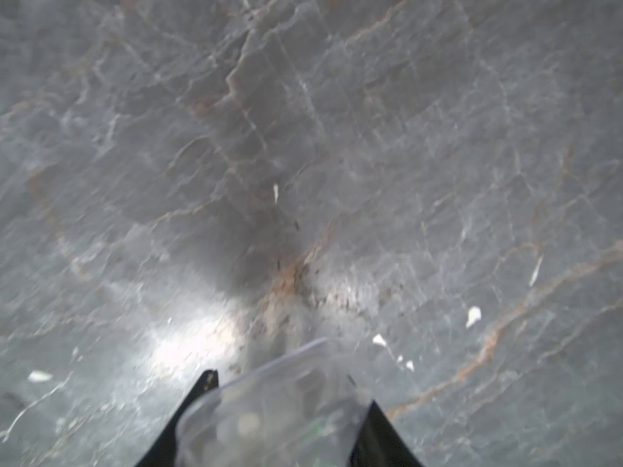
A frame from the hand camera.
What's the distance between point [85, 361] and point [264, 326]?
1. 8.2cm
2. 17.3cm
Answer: 1.
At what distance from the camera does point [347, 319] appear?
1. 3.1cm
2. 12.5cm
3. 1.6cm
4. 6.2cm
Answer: 2.
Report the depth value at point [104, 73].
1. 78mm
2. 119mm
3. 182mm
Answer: 1.
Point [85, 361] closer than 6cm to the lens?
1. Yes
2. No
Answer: 2.
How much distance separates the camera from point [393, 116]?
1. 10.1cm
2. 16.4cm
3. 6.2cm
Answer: 1.
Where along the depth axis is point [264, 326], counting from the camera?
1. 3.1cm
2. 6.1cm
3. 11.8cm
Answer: 3.
